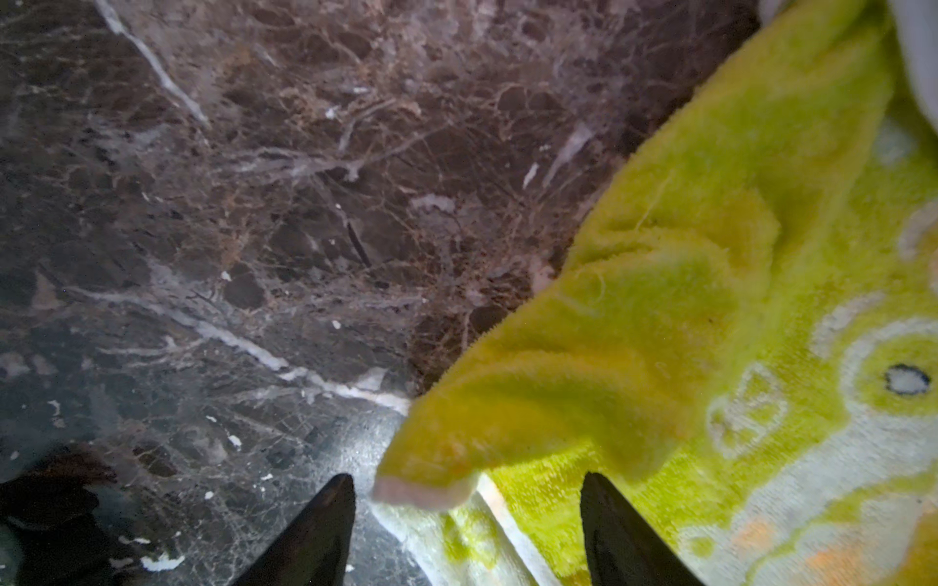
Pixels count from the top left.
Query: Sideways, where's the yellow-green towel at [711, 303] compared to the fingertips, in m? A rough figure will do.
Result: 0.07 right
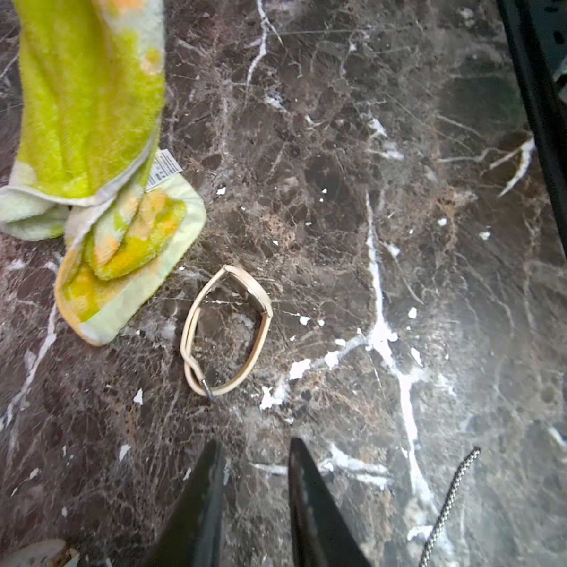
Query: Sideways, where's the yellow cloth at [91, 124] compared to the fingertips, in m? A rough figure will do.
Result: 0.09 left
